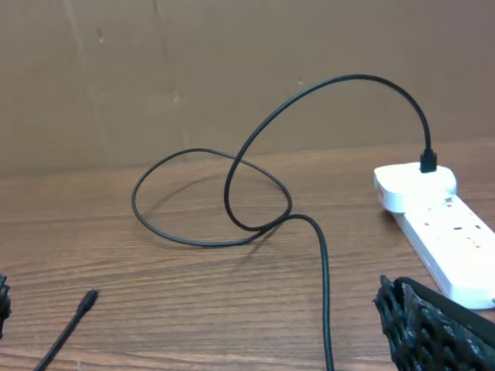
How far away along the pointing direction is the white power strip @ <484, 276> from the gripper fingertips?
0.163 meters ahead.
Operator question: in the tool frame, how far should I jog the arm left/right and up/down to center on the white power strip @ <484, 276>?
Move 0.220 meters to the right and 0.141 meters down.
